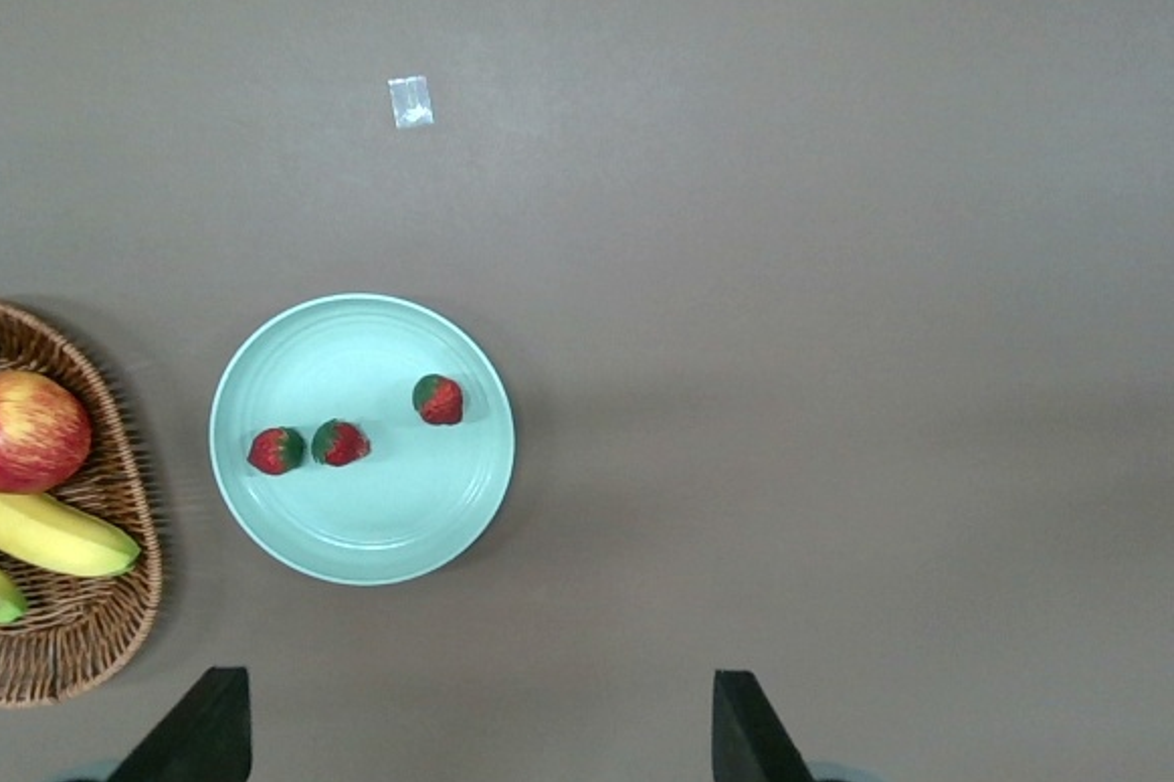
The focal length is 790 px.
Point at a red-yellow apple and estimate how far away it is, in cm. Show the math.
Location: (17, 433)
Edges: (14, 370), (14, 492)
Apparent size = 492 - 370 = 122 px
Real size: about 7.2 cm
Distance = focal length * real size / apparent size = 790 * 7.2 / 122 = 46.6 cm
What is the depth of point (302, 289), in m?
0.518
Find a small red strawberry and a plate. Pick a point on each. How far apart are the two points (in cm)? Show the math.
Small red strawberry: pixel (435, 397), depth: about 49.9 cm
Plate: pixel (386, 518), depth: about 54.5 cm
Offset across the image: about 9.3 cm
Depth offset = 54.5 - 49.9 = 4.6 cm
Total distance = sqrt(offset across the image^2 + depth offset^2) = sqrt(9.3^2 + 4.6^2) = 10.4 cm
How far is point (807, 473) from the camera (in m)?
0.559
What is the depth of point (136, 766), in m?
0.115
